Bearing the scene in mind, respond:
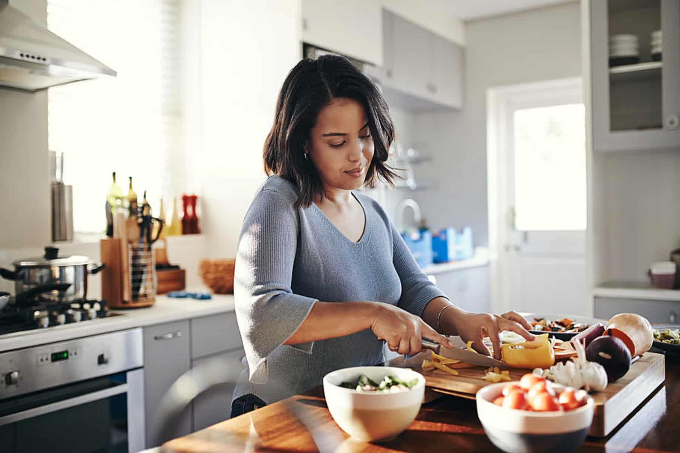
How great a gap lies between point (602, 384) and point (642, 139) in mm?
2361

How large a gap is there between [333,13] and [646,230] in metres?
1.99

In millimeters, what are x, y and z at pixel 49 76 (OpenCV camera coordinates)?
(-1043, -540, 2283)

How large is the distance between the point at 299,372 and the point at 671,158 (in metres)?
2.69

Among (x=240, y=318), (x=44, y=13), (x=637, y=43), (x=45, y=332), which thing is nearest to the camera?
(x=240, y=318)

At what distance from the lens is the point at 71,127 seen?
2.89 m

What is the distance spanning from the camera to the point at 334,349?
1.39 m

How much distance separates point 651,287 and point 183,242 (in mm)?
2324

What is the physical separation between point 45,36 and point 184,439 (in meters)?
1.67

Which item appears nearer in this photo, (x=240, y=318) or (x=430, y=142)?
(x=240, y=318)

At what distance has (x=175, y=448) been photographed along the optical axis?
0.95 meters

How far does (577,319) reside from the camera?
1.70 m

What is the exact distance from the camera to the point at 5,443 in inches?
72.2

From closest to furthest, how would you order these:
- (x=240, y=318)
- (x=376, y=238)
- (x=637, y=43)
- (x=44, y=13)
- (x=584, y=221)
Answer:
(x=240, y=318), (x=376, y=238), (x=44, y=13), (x=637, y=43), (x=584, y=221)

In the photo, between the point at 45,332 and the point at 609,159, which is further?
the point at 609,159

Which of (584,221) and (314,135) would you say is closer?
(314,135)

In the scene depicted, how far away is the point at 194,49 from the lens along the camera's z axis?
338 centimetres

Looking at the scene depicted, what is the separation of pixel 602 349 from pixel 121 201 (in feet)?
7.04

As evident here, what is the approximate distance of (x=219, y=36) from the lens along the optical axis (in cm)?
328

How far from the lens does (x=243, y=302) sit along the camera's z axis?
1.24 meters

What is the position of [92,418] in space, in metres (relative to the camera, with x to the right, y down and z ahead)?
(-0.80, 0.63, 2.06)

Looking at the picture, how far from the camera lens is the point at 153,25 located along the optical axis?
330 cm

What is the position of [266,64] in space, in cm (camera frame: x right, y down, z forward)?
(-36, -79, 311)
